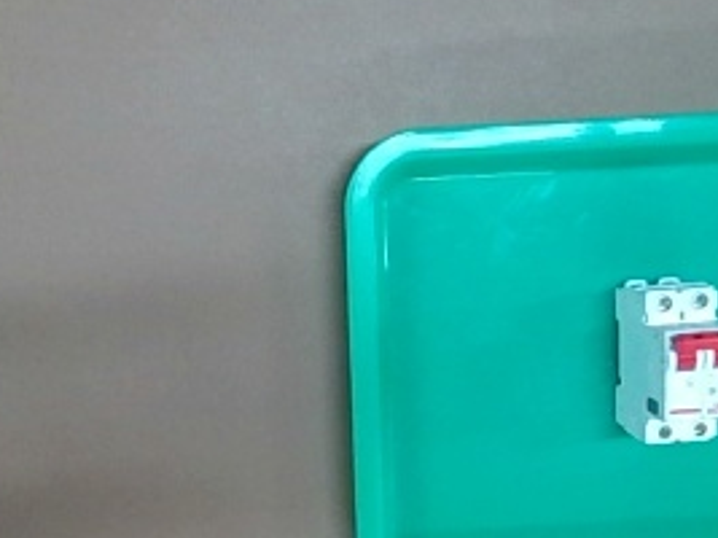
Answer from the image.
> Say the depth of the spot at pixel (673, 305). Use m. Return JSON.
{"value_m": 0.528}
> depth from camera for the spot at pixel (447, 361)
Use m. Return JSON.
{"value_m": 0.563}
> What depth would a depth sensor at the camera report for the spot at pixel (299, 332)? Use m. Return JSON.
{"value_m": 0.551}
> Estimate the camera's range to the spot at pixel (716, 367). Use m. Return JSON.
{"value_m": 0.509}
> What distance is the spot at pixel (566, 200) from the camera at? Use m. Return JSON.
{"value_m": 0.562}
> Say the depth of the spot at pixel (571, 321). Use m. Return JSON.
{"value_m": 0.568}
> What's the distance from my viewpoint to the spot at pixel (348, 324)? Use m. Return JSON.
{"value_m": 0.554}
